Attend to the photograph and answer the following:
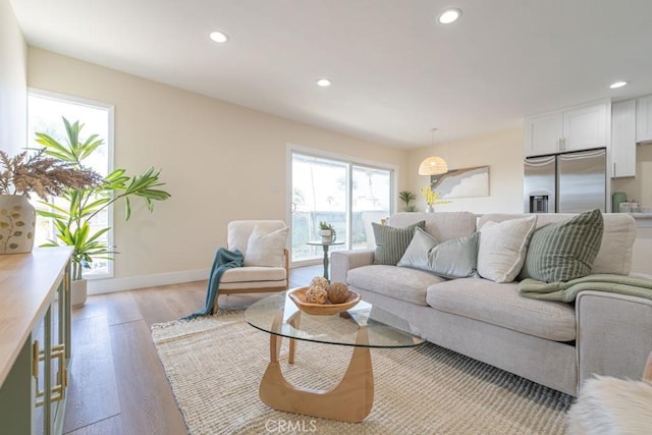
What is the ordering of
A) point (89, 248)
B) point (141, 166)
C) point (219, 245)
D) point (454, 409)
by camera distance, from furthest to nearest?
point (219, 245) → point (141, 166) → point (89, 248) → point (454, 409)

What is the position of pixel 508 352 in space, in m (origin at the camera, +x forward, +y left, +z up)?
(1.48, -0.96, -0.71)

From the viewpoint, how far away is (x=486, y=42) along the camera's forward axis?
2623 mm

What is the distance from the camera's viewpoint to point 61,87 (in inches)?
116

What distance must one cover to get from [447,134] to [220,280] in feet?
16.9

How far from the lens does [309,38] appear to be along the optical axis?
8.52 ft

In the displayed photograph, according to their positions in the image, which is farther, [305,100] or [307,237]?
[307,237]

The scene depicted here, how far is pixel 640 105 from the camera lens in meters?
3.78

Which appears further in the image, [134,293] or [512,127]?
[512,127]

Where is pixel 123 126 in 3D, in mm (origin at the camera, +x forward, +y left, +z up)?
(3281, 2345, 1052)

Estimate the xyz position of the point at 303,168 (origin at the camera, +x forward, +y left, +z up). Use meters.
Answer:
(5.11, 0.41, 0.88)

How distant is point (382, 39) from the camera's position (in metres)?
2.60

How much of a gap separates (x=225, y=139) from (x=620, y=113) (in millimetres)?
5554

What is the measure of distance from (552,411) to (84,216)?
12.9ft

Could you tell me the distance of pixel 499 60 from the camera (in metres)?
2.93

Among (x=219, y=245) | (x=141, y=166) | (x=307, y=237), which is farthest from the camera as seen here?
(x=307, y=237)

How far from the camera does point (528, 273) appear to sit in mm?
1764

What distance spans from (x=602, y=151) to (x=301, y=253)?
15.4ft

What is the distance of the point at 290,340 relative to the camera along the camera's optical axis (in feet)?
5.70

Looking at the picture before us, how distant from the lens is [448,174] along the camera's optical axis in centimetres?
618

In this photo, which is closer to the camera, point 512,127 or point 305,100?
point 305,100

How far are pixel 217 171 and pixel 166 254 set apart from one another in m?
1.28

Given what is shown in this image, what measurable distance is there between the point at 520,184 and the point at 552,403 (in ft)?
15.7
